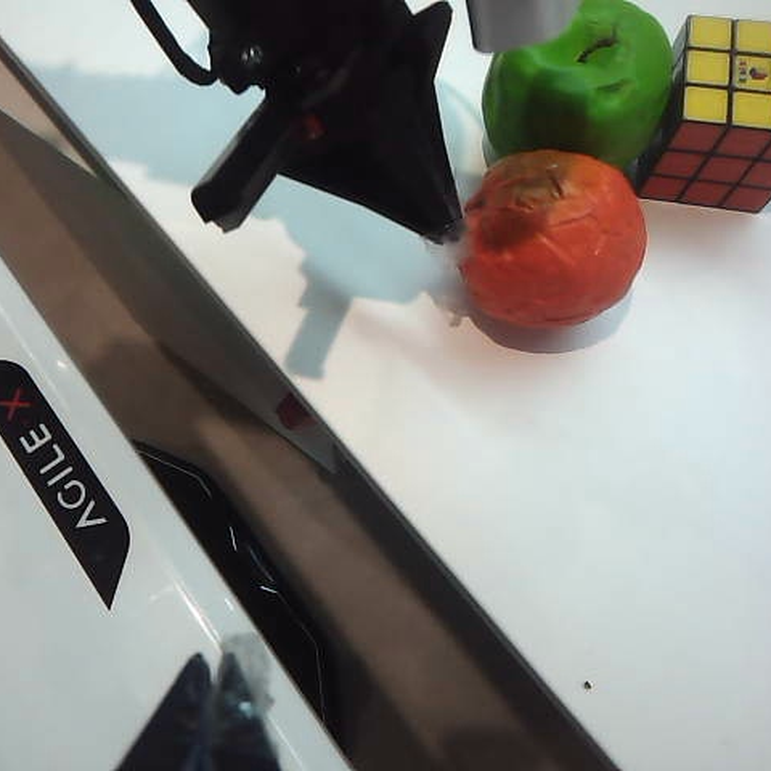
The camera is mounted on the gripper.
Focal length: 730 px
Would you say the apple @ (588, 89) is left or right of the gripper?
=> Right.
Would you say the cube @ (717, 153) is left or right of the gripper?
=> Right.
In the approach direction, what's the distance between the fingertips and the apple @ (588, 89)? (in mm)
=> That'd be 258 millimeters.
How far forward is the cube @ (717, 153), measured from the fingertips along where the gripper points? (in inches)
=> 10.4 inches from the fingertips.
